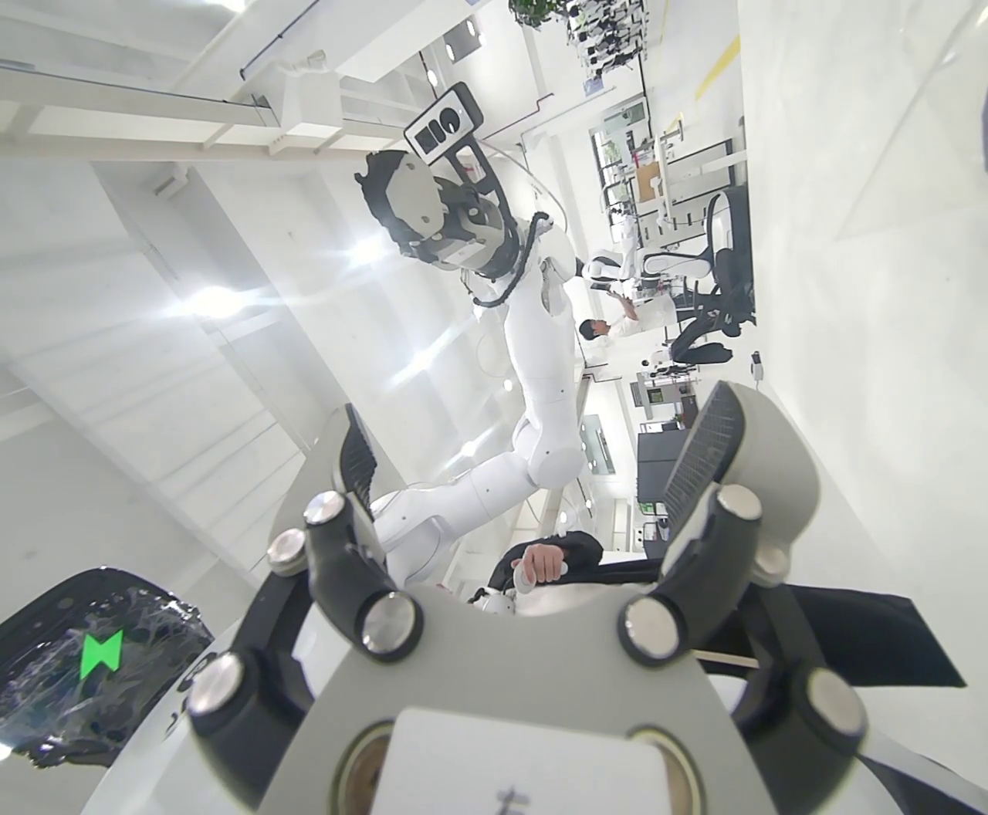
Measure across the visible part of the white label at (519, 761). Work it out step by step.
True span ≈ 3.7 cm
Opposite edges: (386, 761), (663, 761)
Apparent span = 663 - 386 = 277 px
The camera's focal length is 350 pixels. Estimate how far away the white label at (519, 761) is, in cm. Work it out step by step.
Depth = focal length · true span / apparent span = 350 · 3.7 / 277 = 4.7 cm
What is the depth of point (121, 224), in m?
3.439
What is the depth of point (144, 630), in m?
0.426
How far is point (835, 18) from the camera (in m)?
0.178
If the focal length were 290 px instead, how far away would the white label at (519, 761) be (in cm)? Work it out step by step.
Depth = focal length · true span / apparent span = 290 · 3.7 / 277 = 3.9 cm
